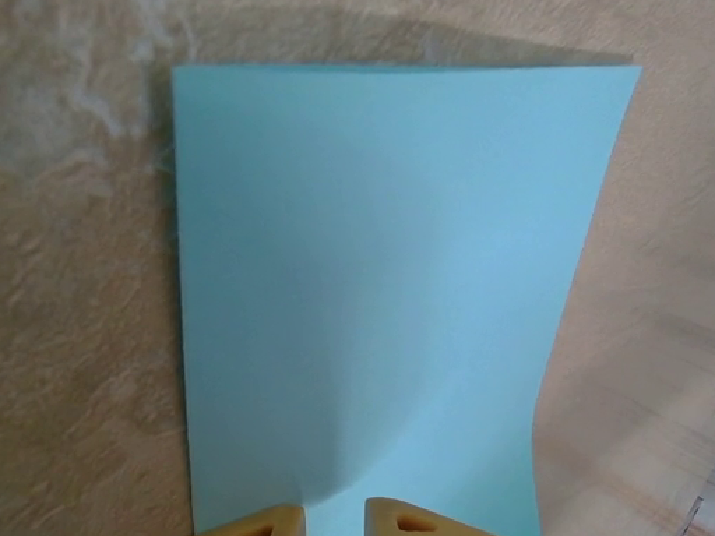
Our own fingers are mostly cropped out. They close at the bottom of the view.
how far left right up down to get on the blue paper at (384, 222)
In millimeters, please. 7 millimeters right; 51 millimeters up.
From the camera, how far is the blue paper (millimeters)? 76 millimeters.
